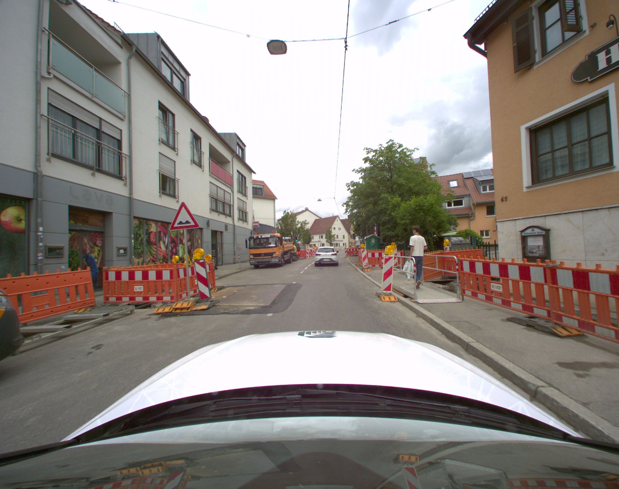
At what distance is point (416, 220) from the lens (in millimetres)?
12738

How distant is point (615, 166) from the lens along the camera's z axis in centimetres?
428

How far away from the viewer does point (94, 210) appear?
8.94 meters

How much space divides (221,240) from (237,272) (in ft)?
18.2

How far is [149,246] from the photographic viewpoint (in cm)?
1146

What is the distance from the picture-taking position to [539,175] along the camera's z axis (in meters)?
5.57

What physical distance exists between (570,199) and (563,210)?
25 cm

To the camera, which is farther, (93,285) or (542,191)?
(93,285)

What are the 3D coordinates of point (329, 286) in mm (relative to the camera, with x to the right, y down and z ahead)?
(581, 1566, 8424)

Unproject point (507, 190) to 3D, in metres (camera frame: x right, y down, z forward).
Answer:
(5.07, -1.37, 6.06)

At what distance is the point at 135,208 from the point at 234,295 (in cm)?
730

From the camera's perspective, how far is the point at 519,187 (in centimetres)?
582

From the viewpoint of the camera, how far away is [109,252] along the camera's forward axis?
30.9 ft

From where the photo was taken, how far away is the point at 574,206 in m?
4.85

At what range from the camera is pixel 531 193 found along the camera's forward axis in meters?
5.56

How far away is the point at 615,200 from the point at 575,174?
0.91 meters

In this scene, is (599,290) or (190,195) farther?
(190,195)

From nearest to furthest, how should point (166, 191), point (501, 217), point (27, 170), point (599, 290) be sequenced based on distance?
point (599, 290), point (501, 217), point (27, 170), point (166, 191)

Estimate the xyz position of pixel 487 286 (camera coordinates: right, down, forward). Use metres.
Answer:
(5.23, 1.28, 6.99)

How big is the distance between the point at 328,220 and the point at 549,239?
6912cm

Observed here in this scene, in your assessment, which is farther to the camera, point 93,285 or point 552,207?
point 93,285

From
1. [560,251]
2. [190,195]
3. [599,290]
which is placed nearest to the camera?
[599,290]

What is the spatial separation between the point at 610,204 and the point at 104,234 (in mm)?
14910
